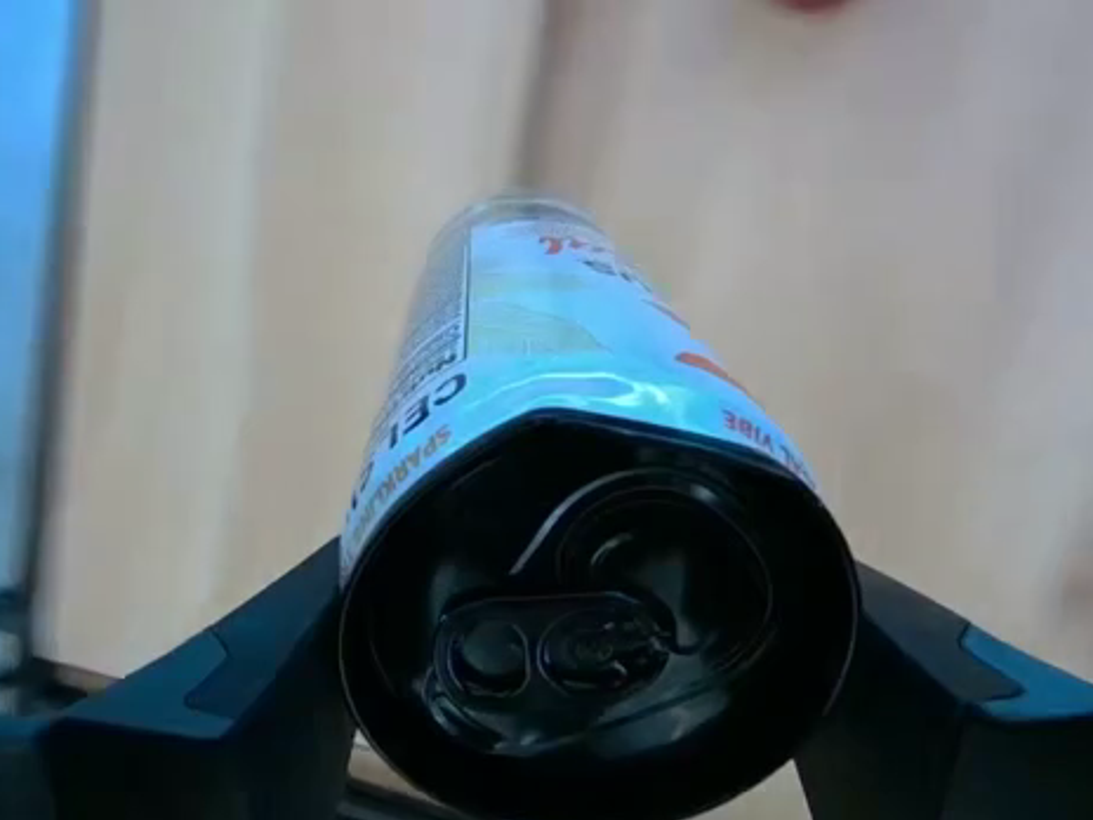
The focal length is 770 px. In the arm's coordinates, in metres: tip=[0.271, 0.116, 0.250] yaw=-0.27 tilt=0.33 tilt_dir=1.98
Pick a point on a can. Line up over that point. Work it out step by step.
Can: pixel (597, 623)
Where the gripper would land: (541, 565)
Gap right in the picture ≈ 0.010 m
Gap up in the picture ≈ 0.002 m
Picture right, in the arm's axes = (cos(yaw), sin(yaw)) = (cos(-0.27), sin(-0.27)) = (0.964, -0.267)
Picture up, in the arm's axes = (-sin(yaw), cos(yaw)) = (0.267, 0.964)
Move = gap right × picture right + gap up × picture up = 0.010 × (0.964, -0.267) + 0.002 × (0.267, 0.964) = (0.010, -0.001) m
Target = tip + move = (0.271, 0.116) + (0.010, -0.001) = (0.281, 0.115) m
Distance to move = √(0.010² + (-0.001)²) = 0.010 m
Lined up to begin with (within 0.02 m)? 0.010 < 0.02, so yes
